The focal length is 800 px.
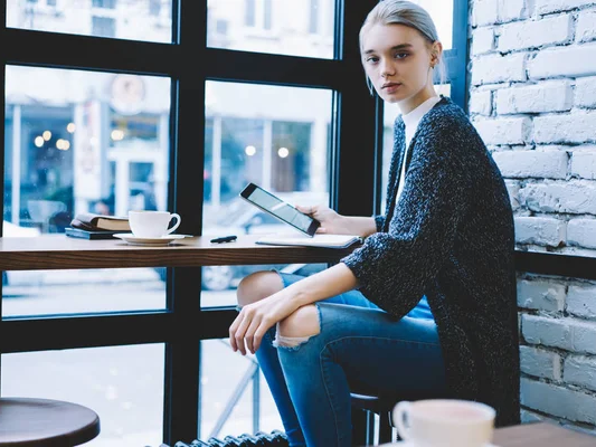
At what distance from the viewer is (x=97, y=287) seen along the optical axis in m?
2.12

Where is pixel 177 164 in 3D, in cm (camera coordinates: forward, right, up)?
(218, -33, 16)

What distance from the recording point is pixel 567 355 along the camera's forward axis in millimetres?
1881

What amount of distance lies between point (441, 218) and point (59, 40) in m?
1.08

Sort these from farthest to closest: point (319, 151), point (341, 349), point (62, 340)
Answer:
point (319, 151)
point (62, 340)
point (341, 349)

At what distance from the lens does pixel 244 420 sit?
2.38 m

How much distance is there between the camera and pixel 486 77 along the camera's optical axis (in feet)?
6.80

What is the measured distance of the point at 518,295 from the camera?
1993 millimetres

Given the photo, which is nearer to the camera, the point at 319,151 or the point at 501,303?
the point at 501,303

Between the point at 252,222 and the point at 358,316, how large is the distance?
0.77 metres

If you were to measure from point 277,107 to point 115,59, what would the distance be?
501 millimetres

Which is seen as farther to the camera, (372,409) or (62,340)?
(62,340)

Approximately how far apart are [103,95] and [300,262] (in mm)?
720

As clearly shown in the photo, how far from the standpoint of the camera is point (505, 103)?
6.62ft

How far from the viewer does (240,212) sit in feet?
7.53

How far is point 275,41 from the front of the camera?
7.64 feet

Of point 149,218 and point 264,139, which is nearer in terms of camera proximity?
point 149,218

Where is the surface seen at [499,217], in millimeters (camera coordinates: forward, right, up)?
(1699, 429, 13)

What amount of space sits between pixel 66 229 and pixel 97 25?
0.56 meters

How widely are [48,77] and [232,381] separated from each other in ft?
3.26

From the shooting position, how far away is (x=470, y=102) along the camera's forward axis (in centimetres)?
212

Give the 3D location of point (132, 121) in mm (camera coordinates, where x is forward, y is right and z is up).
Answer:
(2125, -440, 272)

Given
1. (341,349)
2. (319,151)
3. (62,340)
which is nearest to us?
(341,349)
